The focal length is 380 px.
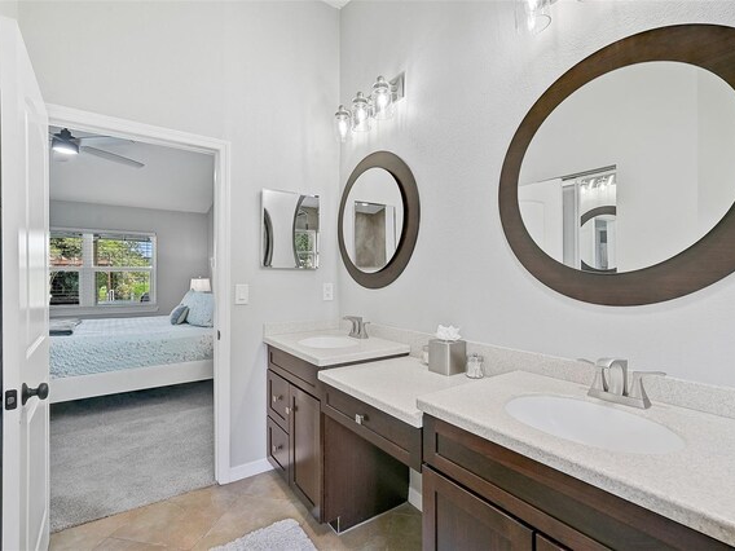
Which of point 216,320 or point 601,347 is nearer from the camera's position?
point 601,347

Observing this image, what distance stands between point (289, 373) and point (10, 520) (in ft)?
3.96

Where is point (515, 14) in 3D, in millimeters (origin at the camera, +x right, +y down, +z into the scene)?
(614, -1079, 1546)

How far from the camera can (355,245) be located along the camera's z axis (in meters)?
2.58

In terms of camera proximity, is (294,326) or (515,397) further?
(294,326)

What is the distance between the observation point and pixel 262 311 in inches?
98.7

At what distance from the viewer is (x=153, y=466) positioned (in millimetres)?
2567

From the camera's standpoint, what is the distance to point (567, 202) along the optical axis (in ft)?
4.61

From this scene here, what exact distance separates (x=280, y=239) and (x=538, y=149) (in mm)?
1677

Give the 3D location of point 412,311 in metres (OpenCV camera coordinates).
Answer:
(0.26, 0.20, 2.15)

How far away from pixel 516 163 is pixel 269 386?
1960 millimetres

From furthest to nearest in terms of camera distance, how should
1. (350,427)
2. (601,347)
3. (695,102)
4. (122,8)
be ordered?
(122,8) → (350,427) → (601,347) → (695,102)

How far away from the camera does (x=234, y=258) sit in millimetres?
2386

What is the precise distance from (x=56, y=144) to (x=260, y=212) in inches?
81.7

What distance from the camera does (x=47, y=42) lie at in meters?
1.87

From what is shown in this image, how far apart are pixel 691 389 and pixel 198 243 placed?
6661mm

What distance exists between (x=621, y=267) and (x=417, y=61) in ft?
5.12

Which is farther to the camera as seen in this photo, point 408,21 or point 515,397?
point 408,21

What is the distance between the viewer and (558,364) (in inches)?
55.5

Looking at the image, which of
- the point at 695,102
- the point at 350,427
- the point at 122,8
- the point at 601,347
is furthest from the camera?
the point at 122,8

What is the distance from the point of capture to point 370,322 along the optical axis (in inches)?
96.5

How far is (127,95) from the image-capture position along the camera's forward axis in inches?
81.6

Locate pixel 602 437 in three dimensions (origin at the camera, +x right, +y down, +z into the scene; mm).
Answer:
(698, 483, 1103)
